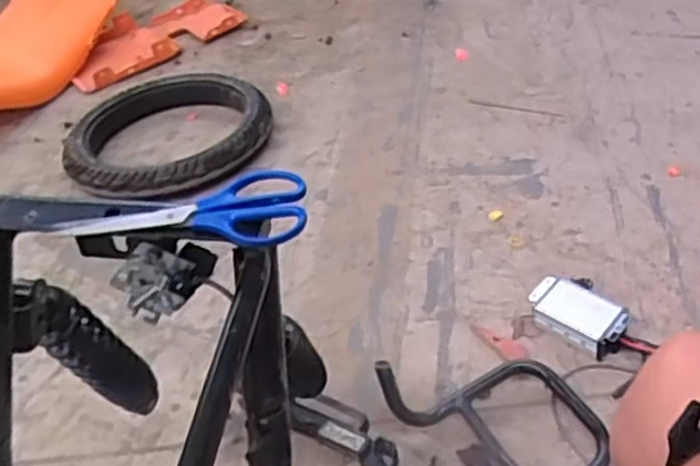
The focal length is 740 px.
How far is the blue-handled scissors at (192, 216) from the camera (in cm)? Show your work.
Opposite edges: (43, 227), (305, 227)
Real size across the view: about 18.1 cm
Size in the image = 305 - 43 = 262 px
Depth = focal length * real size / size in the image = 740 * 18.1 / 262 = 51.1 cm
